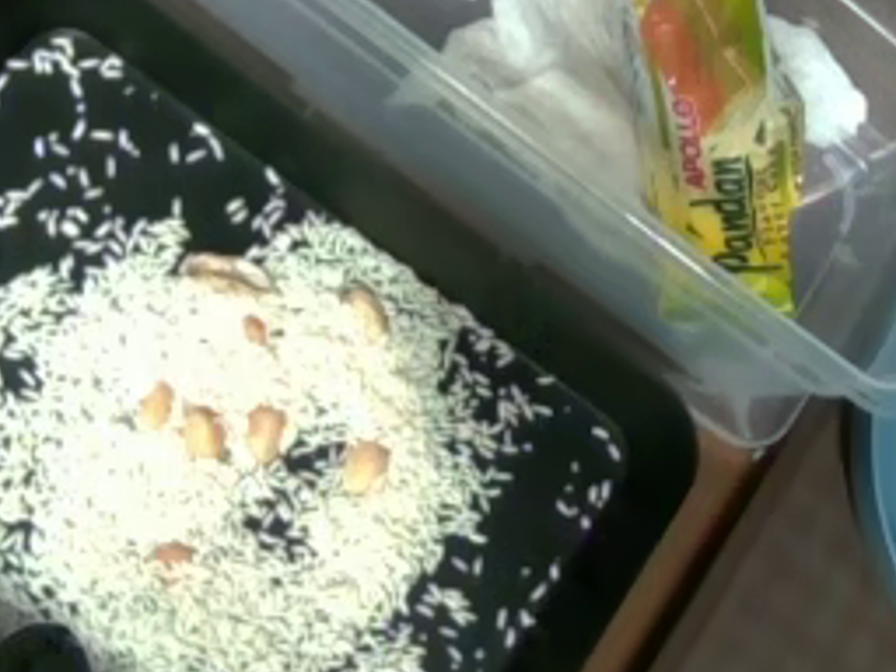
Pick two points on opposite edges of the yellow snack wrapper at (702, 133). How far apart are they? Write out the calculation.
Physical span ≈ 5.4 cm
Edge pixels: (643, 144), (798, 116)
Span in pixels = √((798 - 643)² + (144 - 116)²) = 158 px
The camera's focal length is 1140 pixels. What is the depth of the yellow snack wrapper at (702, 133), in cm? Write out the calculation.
Distance from the camera = focal length · physical span / span in pixels = 1140 · 5.4 / 158 = 39.0 cm
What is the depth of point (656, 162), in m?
0.402
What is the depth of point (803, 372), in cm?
33.3
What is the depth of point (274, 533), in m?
0.366
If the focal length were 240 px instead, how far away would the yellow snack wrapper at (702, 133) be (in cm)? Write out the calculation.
Distance from the camera = focal length · physical span / span in pixels = 240 · 5.4 / 158 = 8.2 cm
